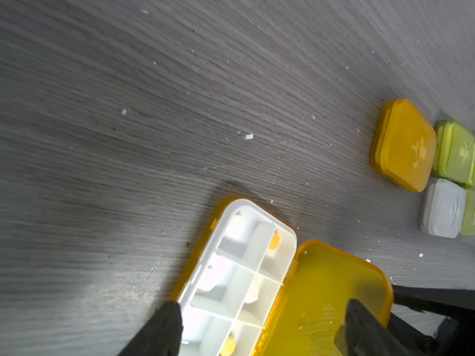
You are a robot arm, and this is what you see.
Give the up/down error between the gripper's forward axis and the lid at column 408, row 135, measured in the wrist camera view. Report lengths in cm.
up 0.9 centimetres

remaining end effector advance to the lid at column 408, row 135? Report lengths in cm.
~17.4 centimetres

What's the sideways correction so the jaws line up with the lid at column 408, row 135? Report lengths in cm.
right 15.0 centimetres

